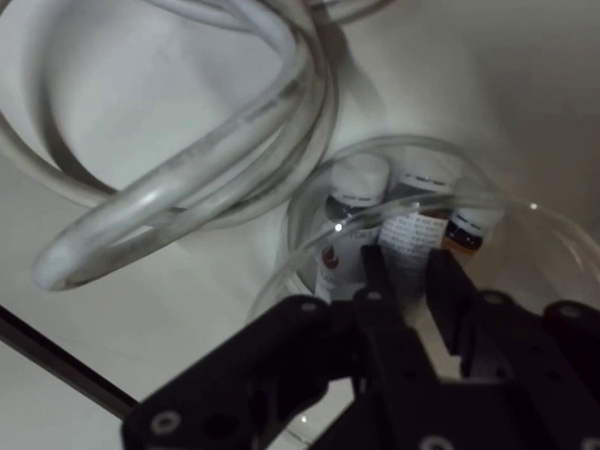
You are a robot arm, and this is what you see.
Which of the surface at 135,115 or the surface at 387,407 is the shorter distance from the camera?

surface at 387,407

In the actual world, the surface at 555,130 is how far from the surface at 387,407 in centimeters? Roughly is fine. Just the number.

15

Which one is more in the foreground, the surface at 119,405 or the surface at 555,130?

surface at 555,130

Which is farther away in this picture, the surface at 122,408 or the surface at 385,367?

surface at 122,408

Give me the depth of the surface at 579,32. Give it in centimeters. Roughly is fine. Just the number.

16

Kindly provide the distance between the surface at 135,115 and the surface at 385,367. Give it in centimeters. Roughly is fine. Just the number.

14

